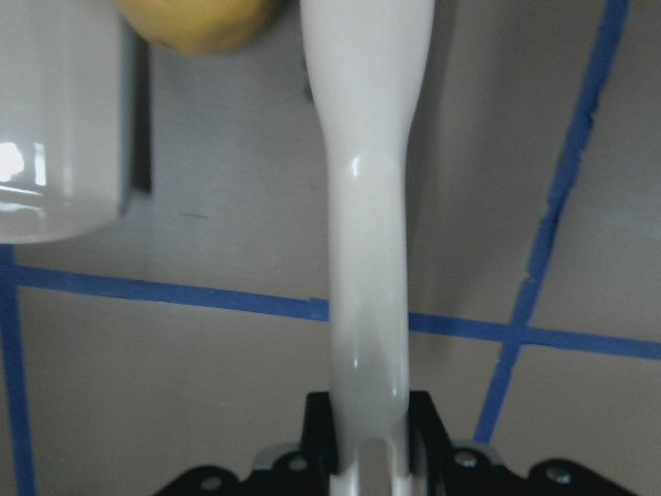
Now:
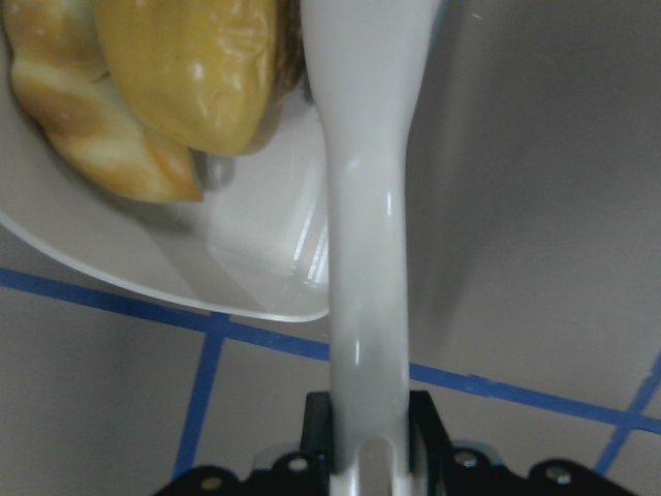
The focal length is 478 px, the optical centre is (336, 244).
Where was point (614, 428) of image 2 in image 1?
[499, 345]
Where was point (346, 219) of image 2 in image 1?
moved
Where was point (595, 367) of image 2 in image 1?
[460, 274]
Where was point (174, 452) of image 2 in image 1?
[0, 422]
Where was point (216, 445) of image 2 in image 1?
[44, 411]
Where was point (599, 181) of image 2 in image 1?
hidden
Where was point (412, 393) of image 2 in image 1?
on the gripper
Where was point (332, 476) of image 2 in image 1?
moved
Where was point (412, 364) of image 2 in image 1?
[241, 293]
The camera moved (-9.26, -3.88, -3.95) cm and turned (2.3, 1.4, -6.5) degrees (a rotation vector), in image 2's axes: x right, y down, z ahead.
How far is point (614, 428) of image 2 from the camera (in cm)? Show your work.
In image 1: (499, 345)
Lens distortion: small
Corrected for the turn = (499, 345) rotated by (-2.3, -1.4, 6.5) degrees = (474, 382)
Parallax in x = 474 - 614 = -140 px
Pixels from centre = 474 - 336 = 138 px
Depth = (focal length * move right - pixels from centre * move ahead) / parallax = (478 * (-9.26) - 138 * (-3.95)) / (-140) = (-4426.28 - (-545.1)) / (-140) = -3881.18 / (-140) = 27.7 cm
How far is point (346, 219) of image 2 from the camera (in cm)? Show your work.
In image 1: it moved, so can't triangulate
Depth by eye ≈ 12.9 cm
